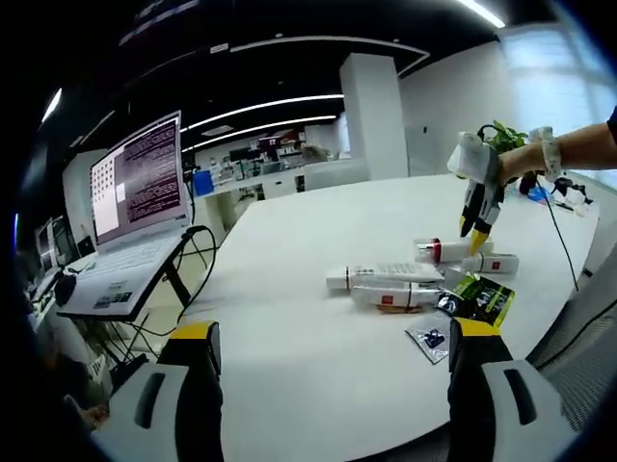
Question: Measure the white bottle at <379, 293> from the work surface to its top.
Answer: approx. 3.3 centimetres

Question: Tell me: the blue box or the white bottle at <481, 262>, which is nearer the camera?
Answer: the white bottle

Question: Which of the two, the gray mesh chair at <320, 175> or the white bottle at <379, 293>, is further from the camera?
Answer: the gray mesh chair

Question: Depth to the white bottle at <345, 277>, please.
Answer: approx. 30.4 centimetres

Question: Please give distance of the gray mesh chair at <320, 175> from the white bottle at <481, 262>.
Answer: approx. 116.3 centimetres

